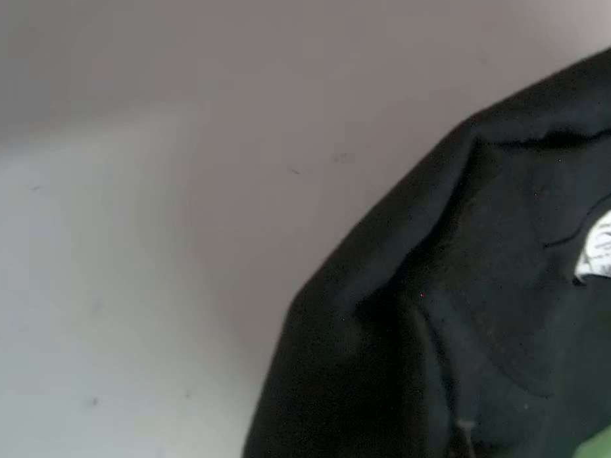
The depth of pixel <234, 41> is 17.3 cm.
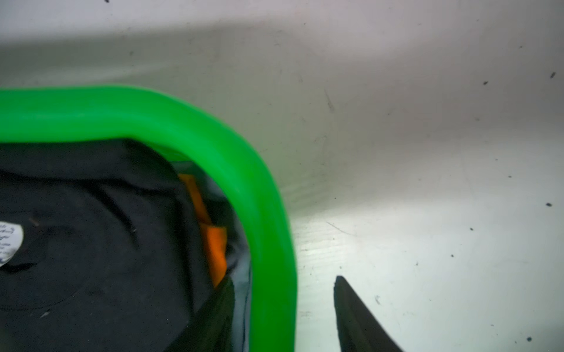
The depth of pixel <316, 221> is 16.2 cm.
